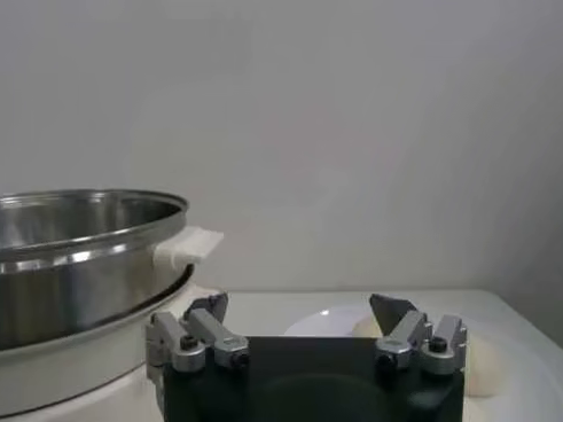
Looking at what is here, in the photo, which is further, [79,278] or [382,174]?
[382,174]

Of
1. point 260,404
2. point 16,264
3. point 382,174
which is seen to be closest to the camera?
point 260,404

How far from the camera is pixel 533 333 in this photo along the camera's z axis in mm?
535

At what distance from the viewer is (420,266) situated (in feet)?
2.275

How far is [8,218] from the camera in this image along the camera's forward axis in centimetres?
46.8

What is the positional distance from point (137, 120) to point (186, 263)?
42.7 centimetres

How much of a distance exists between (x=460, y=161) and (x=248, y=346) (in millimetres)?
611

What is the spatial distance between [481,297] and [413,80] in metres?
0.389

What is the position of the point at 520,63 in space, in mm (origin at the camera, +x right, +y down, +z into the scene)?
(388, -240, 615)

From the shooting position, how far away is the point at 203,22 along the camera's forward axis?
0.635 m

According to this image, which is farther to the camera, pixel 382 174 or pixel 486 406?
pixel 382 174

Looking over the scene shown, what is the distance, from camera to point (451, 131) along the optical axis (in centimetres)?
64.1

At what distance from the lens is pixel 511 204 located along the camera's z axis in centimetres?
66.5

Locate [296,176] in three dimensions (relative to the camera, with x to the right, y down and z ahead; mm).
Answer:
(26, -61, 669)

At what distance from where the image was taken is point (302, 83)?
25.04 inches

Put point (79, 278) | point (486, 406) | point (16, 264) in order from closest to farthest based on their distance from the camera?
point (16, 264) < point (79, 278) < point (486, 406)

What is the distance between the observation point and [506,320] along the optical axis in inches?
22.55

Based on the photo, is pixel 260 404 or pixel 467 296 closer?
pixel 260 404

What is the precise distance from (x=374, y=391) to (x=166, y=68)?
2.117 ft

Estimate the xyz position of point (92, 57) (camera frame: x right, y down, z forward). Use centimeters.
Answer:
(-32.5, -26.3, 65.3)

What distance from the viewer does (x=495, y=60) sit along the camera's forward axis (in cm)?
61.5

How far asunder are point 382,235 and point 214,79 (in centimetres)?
39.9

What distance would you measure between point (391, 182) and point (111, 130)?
1.647 ft
